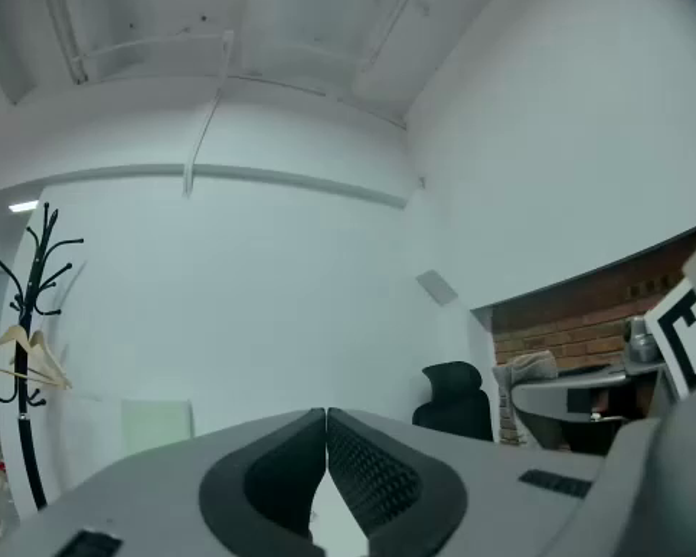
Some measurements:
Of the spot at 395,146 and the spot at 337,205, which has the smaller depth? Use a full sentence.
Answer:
In this photo, of the spot at 395,146 and the spot at 337,205, the one closer to the camera is the spot at 337,205.
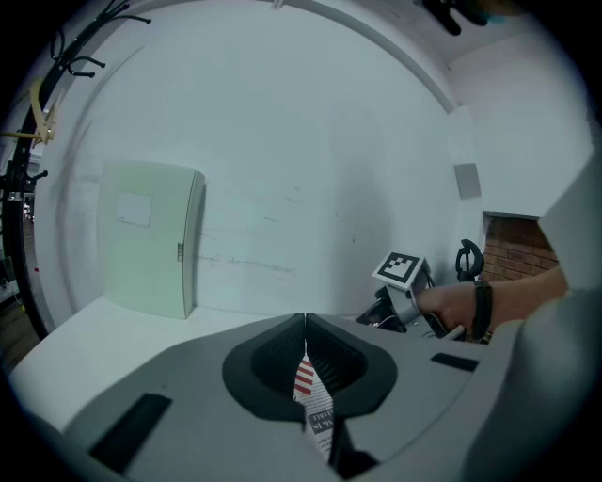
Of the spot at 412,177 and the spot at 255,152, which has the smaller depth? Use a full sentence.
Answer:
In this photo, of the spot at 412,177 and the spot at 255,152, the one closer to the camera is the spot at 255,152.
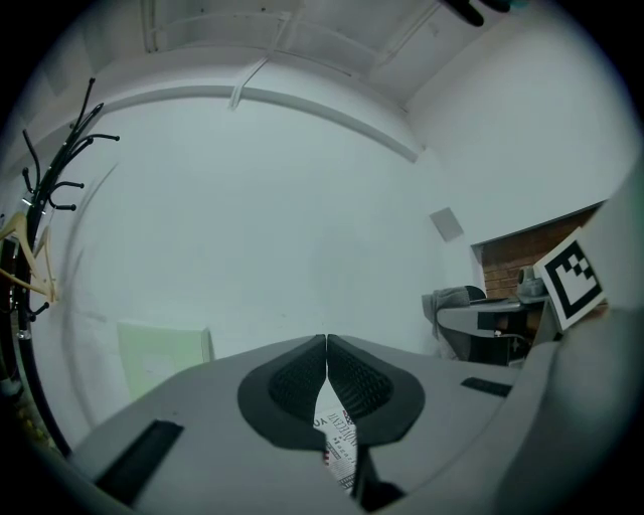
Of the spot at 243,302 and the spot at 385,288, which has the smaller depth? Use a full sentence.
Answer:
In this photo, of the spot at 243,302 and the spot at 385,288, the one closer to the camera is the spot at 243,302.
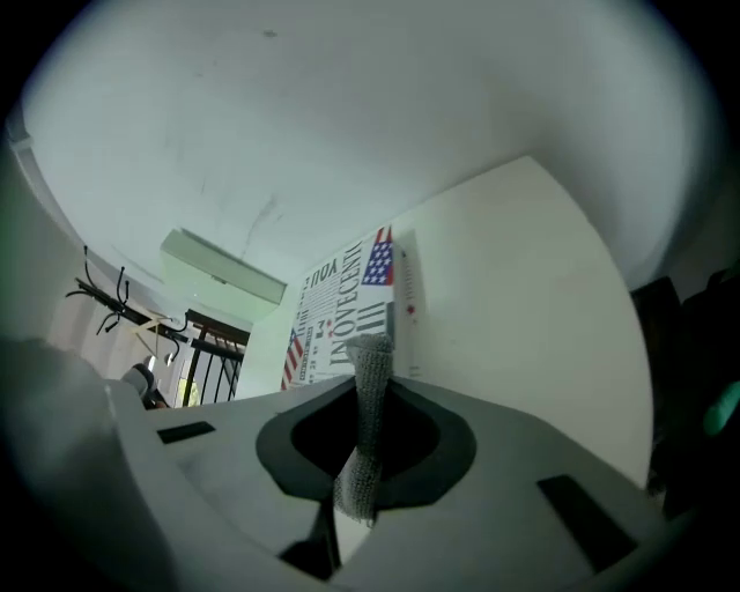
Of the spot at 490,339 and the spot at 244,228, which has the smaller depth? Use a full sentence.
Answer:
In this photo, of the spot at 490,339 and the spot at 244,228, the one closer to the camera is the spot at 490,339.
